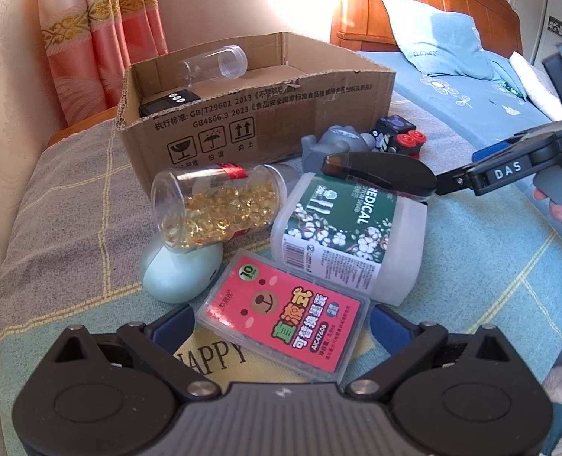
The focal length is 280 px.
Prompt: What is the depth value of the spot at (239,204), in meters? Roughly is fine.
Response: Around 0.15 m.

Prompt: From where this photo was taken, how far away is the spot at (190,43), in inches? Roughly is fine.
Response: Around 33 in.

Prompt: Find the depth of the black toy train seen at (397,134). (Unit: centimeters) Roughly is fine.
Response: Around 24 cm.

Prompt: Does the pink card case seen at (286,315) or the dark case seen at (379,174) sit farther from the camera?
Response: The dark case.

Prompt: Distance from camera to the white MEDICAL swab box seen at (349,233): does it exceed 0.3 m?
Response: No.

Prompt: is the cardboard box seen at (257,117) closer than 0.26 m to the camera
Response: Yes.

